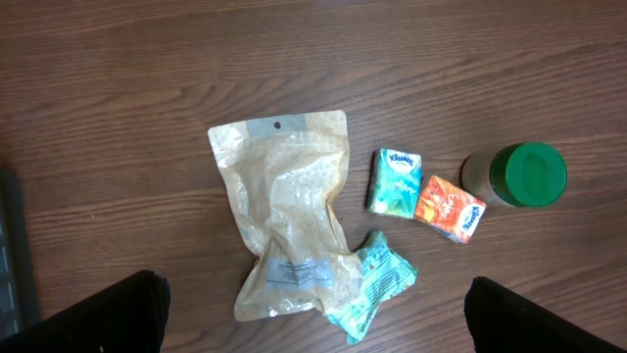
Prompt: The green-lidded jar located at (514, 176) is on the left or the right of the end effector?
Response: Right.

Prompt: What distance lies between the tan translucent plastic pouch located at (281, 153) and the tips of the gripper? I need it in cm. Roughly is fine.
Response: The tan translucent plastic pouch located at (281, 153) is 26 cm away.

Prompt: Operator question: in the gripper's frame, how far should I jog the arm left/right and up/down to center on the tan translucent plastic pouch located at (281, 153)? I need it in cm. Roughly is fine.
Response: The alignment correction needed for the tan translucent plastic pouch located at (281, 153) in gripper coordinates is 4 cm left and 6 cm down.

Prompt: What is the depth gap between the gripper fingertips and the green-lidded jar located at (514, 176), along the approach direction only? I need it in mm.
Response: Roughly 212 mm.

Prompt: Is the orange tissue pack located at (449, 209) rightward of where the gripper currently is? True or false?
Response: true

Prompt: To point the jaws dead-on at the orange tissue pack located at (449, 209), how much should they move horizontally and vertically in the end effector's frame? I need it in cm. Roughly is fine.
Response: The in-plane displacement from the gripper axis to the orange tissue pack located at (449, 209) amounts to 16 cm right and 12 cm down.

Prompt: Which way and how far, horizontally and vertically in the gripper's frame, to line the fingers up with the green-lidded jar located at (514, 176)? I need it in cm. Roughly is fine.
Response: To center the green-lidded jar located at (514, 176) on the tool axis, the gripper moves 20 cm right and 6 cm down.

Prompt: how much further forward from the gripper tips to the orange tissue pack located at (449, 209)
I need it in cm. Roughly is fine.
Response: 25 cm along the approach axis.

